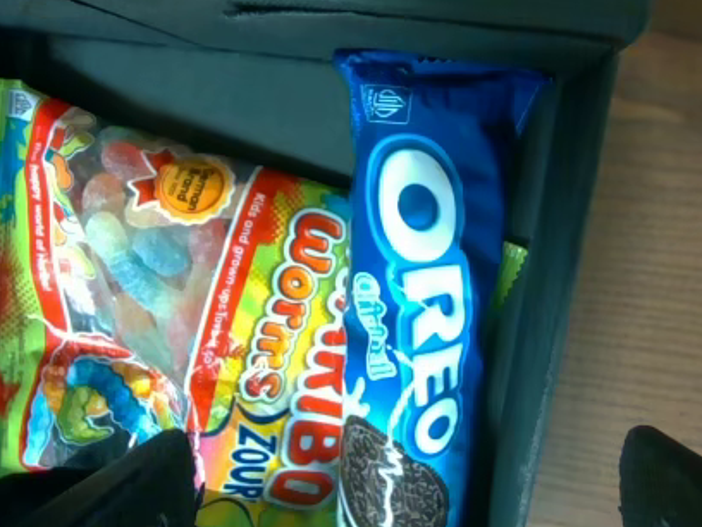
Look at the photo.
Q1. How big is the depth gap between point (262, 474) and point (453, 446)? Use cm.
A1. Roughly 3.1 cm

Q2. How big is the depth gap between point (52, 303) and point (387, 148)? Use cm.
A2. Roughly 5.1 cm

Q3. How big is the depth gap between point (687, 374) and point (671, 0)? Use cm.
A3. Roughly 2.4 cm

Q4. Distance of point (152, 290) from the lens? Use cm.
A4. Roughly 18.7 cm

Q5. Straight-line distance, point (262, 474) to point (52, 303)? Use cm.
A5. Roughly 9.3 cm

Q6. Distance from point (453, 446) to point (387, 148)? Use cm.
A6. Roughly 8.9 cm

